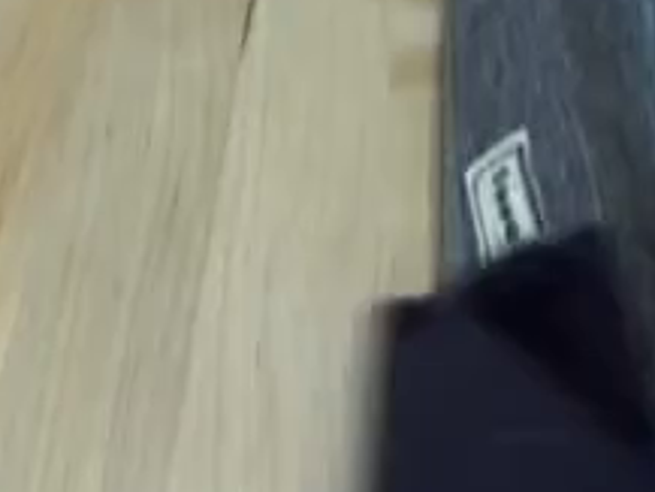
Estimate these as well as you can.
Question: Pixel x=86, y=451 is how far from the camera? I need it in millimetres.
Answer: The estimated depth of pixel x=86, y=451 from the camera is 267 millimetres.

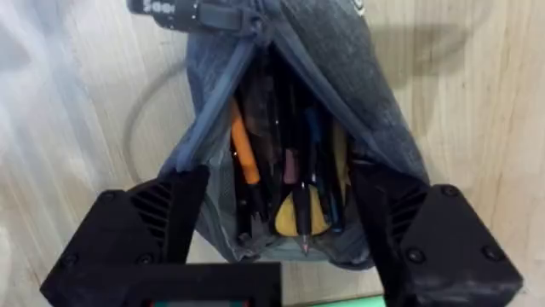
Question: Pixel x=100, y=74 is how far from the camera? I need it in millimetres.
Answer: The estimated depth of pixel x=100, y=74 from the camera is 220 millimetres.

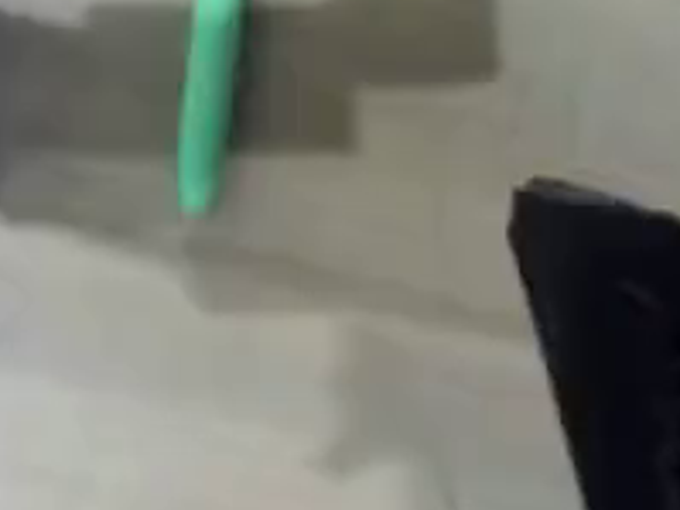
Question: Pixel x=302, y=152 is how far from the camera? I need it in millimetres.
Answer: The estimated depth of pixel x=302, y=152 from the camera is 278 millimetres.

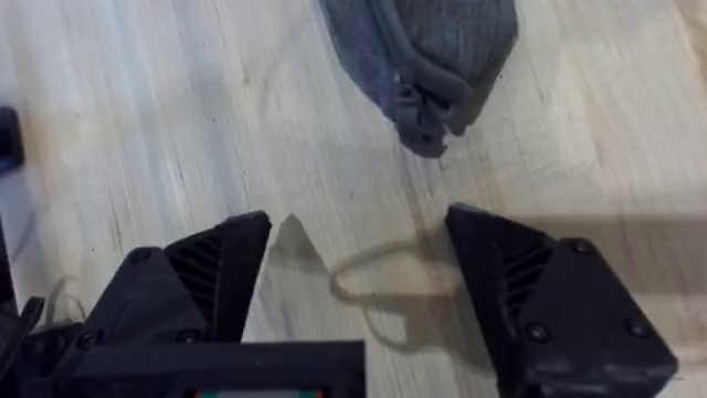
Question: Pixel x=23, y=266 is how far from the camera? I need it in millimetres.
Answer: The estimated depth of pixel x=23, y=266 from the camera is 308 millimetres.

